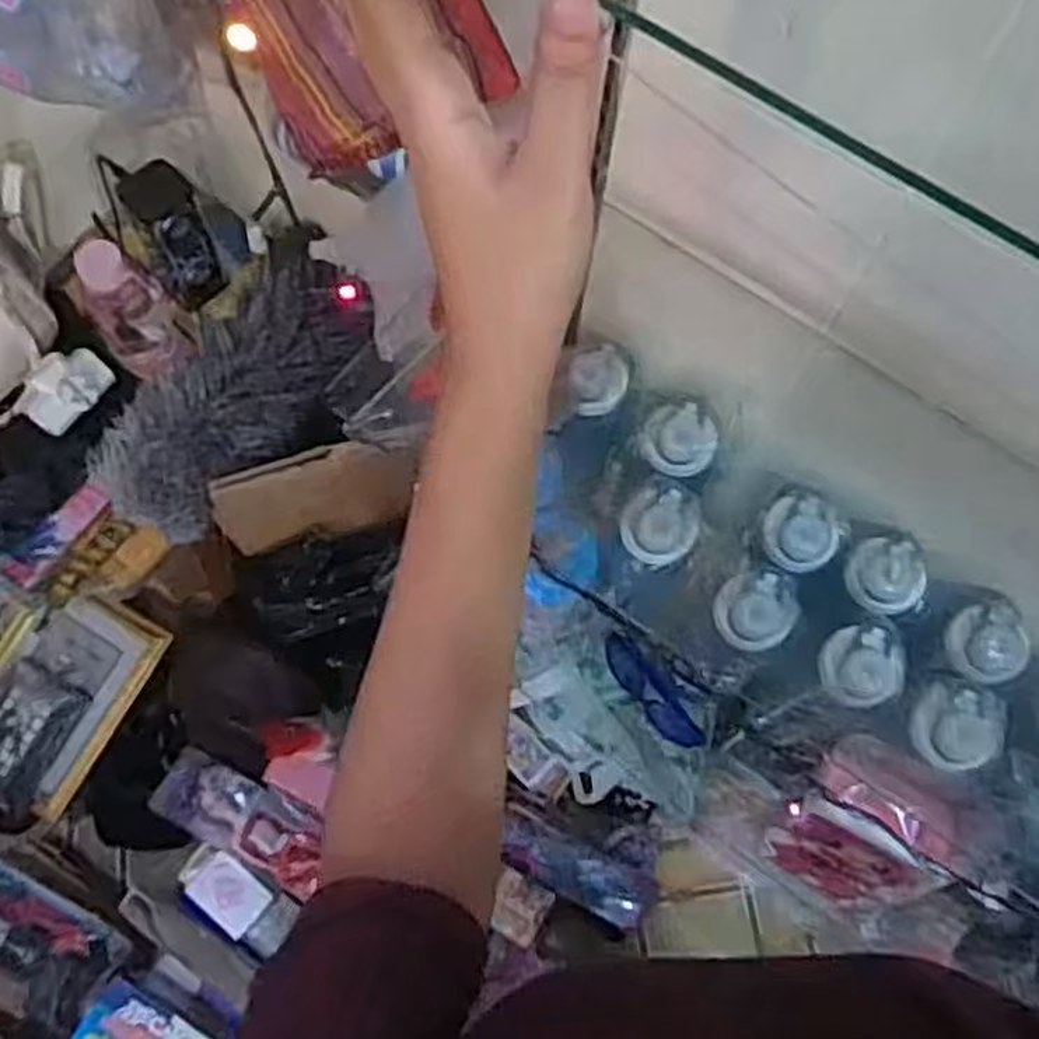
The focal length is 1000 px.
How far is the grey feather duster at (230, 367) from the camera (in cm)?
106.5
